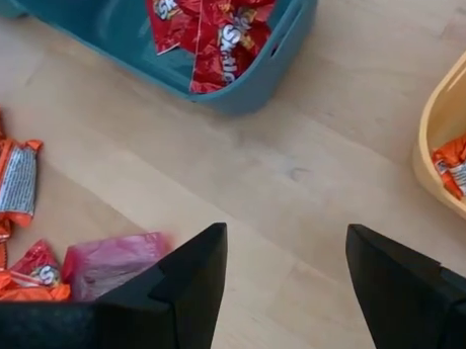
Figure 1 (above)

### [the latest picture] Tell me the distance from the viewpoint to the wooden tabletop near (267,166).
24.9 cm

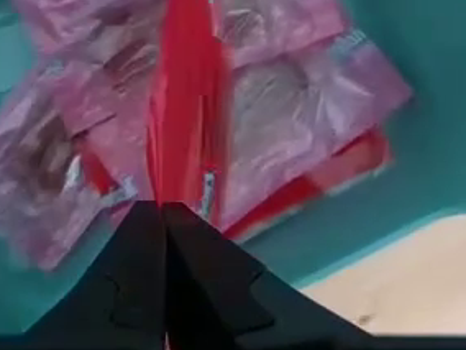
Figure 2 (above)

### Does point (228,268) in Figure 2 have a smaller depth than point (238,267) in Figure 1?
yes

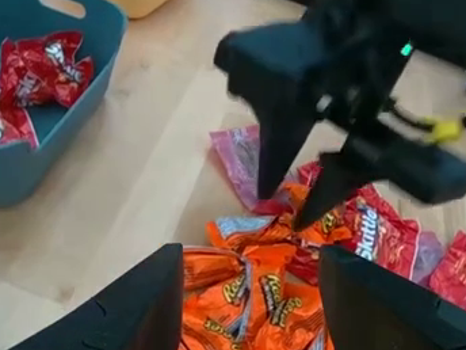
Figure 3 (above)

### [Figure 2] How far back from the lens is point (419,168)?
21.0 cm

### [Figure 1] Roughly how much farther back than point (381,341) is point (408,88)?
14.7 cm

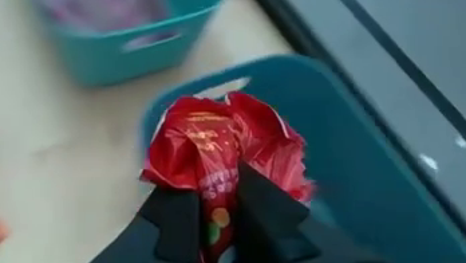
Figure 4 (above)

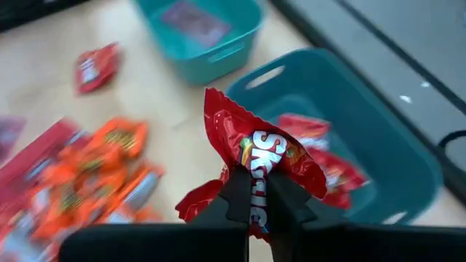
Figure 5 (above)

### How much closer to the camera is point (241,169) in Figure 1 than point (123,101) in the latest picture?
8.9 cm

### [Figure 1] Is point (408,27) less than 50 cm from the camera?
yes

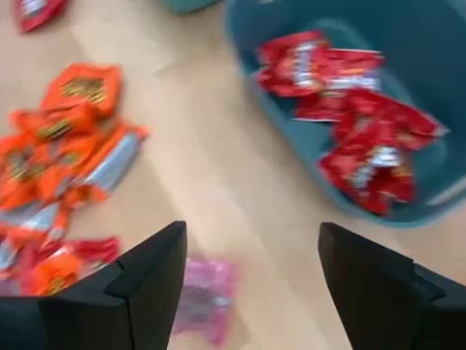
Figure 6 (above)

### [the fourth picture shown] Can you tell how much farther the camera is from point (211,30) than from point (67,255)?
13.4 cm

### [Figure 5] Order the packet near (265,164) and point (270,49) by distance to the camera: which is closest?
the packet near (265,164)

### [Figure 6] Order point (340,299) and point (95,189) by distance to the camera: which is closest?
point (340,299)

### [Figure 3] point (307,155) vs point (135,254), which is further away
point (307,155)

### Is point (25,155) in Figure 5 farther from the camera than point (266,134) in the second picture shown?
yes

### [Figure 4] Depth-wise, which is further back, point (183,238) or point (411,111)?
point (411,111)

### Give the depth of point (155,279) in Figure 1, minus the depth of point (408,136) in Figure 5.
-16.5 cm

